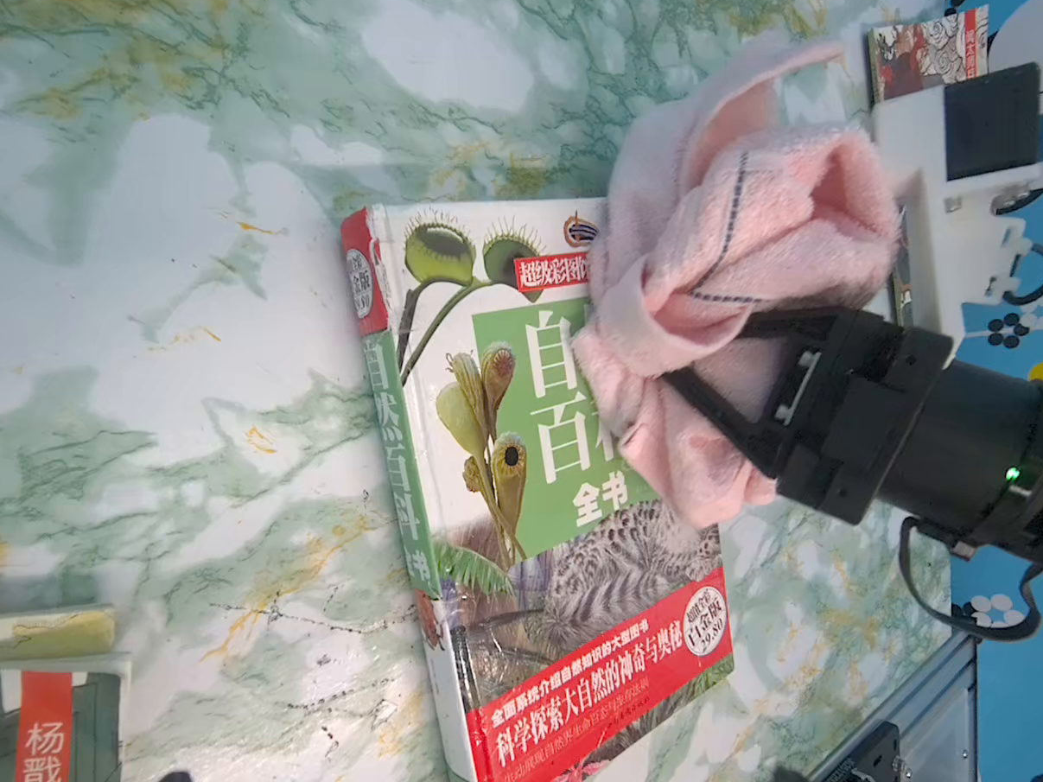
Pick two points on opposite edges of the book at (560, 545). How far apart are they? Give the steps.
Real size ≈ 25.1 cm
Edge pixels: (490, 203), (605, 764)
Size in pixels = sqrt((605 - 490)^2 + (764 - 203)^2) = 573 px
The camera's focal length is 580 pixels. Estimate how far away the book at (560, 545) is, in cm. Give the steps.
Distance from the camera = focal length * real size / size in pixels = 580 * 25.1 / 573 = 25.4 cm
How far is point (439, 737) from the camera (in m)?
0.266
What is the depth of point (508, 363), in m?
0.249
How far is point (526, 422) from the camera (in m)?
0.256
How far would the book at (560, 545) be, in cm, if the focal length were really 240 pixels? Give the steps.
Distance from the camera = focal length * real size / size in pixels = 240 * 25.1 / 573 = 10.5 cm
